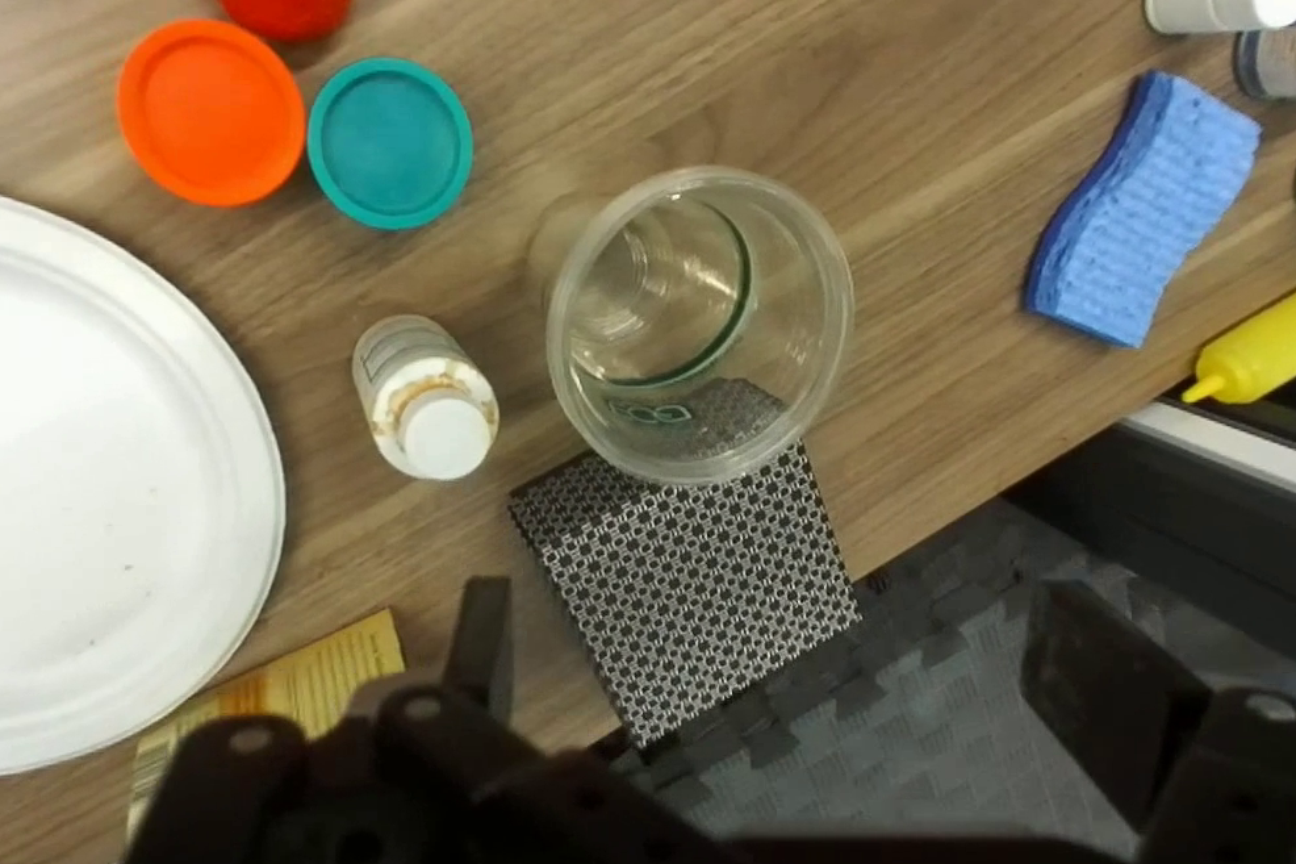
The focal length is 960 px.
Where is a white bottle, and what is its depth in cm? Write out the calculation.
Location: (426, 396)
Edges: (366, 417), (483, 377)
Span in the image = √((483 - 366)² + (417 - 377)²) = 124 px
Physical span ≈ 3.9 cm
Distance from the camera = focal length × physical span / span in the image = 960 × 3.9 / 124 = 30.2 cm
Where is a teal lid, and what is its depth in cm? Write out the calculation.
Location: (385, 122)
Edges: (390, 58), (390, 229)
Span in the image = 229 - 58 = 171 px
Physical span ≈ 5.0 cm
Distance from the camera = focal length × physical span / span in the image = 960 × 5.0 / 171 = 28.1 cm
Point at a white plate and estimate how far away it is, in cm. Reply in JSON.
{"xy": [17, 471], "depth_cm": 34.9}
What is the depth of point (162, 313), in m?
0.33
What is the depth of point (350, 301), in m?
0.36
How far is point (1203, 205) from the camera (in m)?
0.44
